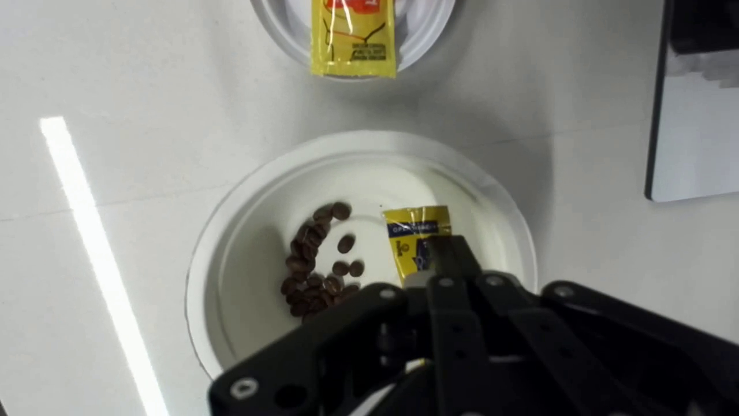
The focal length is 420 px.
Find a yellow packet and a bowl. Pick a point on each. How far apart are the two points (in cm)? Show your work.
Yellow packet: pixel (353, 28), depth ~ 17.7 cm
Bowl: pixel (381, 171), depth ~ 20.7 cm
Gap across the image ~ 5.8 cm
Depth gap = 20.7 - 17.7 = 3.0 cm
Distance = sqrt(gap across the image**2 + depth gap**2) = sqrt(5.8**2 + 3.0**2) = 6.5 cm
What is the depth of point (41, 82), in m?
0.189
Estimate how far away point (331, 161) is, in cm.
19.5
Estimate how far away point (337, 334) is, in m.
0.102
